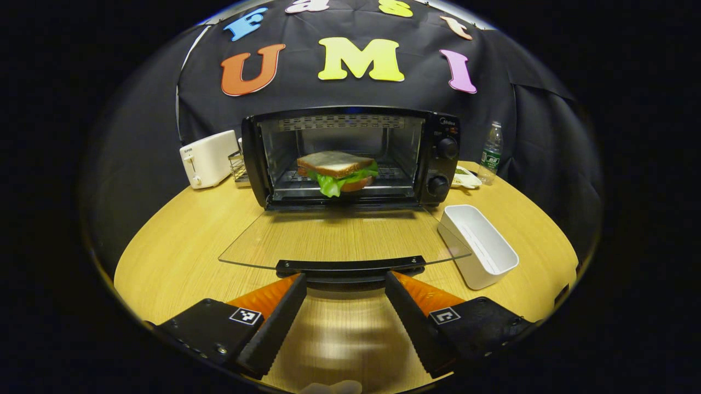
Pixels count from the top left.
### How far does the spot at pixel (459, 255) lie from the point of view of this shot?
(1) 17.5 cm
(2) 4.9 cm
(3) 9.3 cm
(1) 17.5 cm

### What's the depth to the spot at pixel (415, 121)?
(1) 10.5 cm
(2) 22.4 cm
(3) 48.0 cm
(2) 22.4 cm

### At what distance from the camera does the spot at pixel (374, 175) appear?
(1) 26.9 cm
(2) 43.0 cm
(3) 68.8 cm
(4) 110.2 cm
(1) 26.9 cm

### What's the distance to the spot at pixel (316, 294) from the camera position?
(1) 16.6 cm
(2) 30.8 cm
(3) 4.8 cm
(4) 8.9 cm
(1) 16.6 cm

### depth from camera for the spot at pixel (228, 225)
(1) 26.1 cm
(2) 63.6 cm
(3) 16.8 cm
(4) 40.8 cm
(1) 26.1 cm

